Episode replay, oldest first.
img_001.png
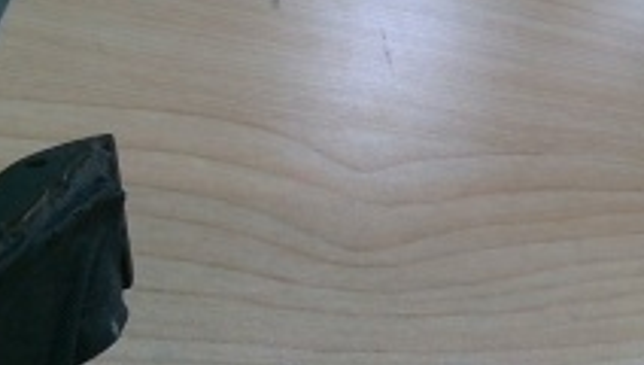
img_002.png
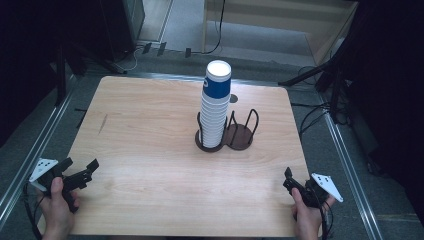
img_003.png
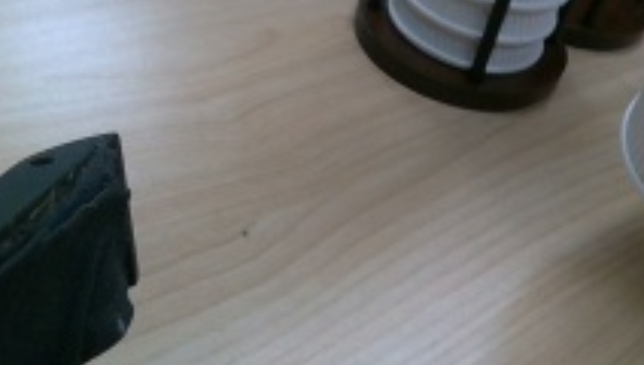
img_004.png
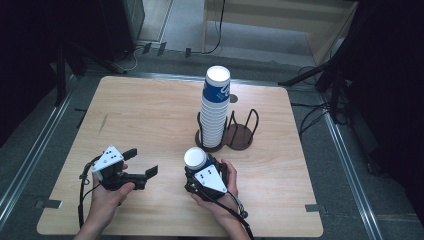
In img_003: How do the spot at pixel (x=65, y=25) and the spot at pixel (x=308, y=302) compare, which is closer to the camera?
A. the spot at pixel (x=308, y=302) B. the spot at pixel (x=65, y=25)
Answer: A
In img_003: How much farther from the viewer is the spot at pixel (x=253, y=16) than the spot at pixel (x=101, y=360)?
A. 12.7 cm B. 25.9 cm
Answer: A
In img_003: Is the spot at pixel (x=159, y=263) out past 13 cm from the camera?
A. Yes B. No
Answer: A
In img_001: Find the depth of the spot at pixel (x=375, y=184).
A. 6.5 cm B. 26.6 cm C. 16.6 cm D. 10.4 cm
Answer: C
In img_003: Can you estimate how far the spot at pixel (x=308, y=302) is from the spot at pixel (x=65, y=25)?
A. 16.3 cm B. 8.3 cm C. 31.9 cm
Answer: A
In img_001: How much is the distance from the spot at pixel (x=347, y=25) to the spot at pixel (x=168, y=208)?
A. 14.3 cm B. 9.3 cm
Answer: B
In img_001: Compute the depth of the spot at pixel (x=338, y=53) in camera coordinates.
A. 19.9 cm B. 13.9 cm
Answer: A
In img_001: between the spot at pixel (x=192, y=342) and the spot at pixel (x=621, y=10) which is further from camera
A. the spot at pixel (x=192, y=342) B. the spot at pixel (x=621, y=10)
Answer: B
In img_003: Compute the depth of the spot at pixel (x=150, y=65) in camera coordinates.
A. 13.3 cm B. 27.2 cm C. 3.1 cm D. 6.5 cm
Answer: B
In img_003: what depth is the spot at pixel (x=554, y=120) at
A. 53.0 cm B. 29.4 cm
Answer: B
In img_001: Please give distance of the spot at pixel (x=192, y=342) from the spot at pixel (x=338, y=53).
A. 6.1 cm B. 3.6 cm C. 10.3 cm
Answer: C
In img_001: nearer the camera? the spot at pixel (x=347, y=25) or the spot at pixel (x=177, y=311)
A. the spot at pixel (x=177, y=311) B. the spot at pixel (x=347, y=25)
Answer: A
